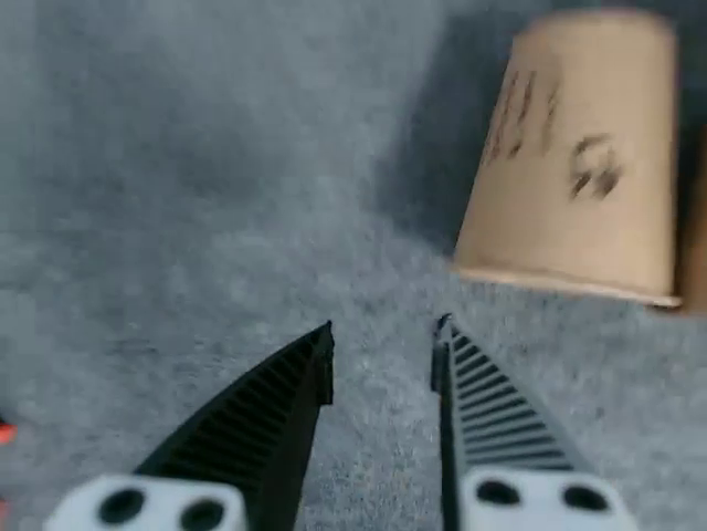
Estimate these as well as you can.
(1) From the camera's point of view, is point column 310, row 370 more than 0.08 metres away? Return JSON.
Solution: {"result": true}
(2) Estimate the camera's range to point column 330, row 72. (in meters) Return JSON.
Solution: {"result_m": 0.202}
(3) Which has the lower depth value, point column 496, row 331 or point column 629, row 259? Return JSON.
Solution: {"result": "point column 629, row 259"}
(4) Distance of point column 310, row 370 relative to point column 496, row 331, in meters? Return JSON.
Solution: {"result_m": 0.108}
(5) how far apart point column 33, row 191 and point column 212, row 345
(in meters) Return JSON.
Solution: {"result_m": 0.109}
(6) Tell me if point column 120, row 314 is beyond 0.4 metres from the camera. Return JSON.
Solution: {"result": false}
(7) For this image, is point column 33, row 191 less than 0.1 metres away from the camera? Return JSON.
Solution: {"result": false}
